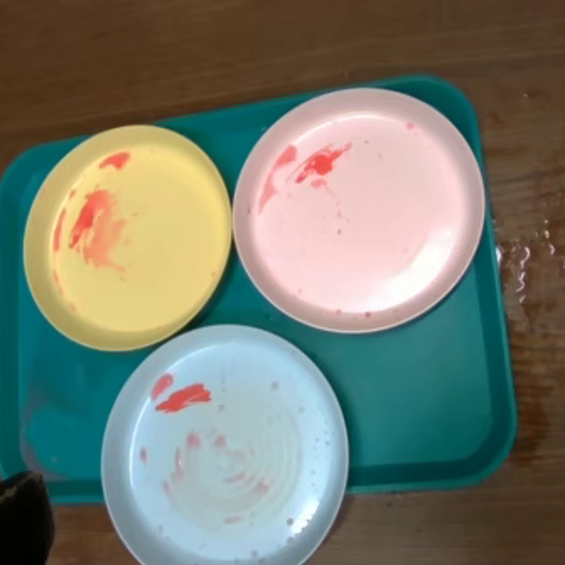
My fingers vs the yellow plate seen at (125,236): how far apart, left to right?
[a] right: 157 mm
[b] left: 157 mm
Answer: [b] left: 157 mm
My fingers vs the turquoise tray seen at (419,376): how far apart, left to right?
[a] left: 77 mm
[b] right: 77 mm
Answer: [b] right: 77 mm
My fingers vs the white plate seen at (223,447): how far apart, left to right?
[a] right: 67 mm
[b] left: 67 mm
Answer: [b] left: 67 mm
Question for the scene: gripper goes 200 mm ahead in its facing direction — is the turquoise tray still beyond it?
[a] No
[b] Yes
Answer: [b] Yes
